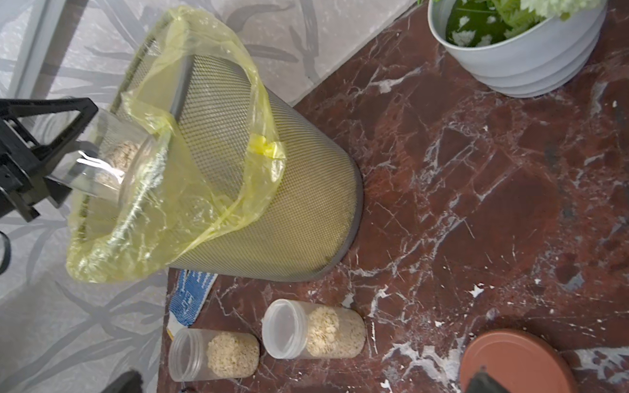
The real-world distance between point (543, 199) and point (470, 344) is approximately 14 centimetres.
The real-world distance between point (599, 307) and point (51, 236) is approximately 96 centimetres.
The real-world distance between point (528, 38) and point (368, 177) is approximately 24 centimetres.
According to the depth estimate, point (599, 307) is 27 centimetres from the camera.
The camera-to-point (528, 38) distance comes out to 25 centimetres.
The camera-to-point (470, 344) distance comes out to 30 centimetres.
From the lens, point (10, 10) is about 47 centimetres away.
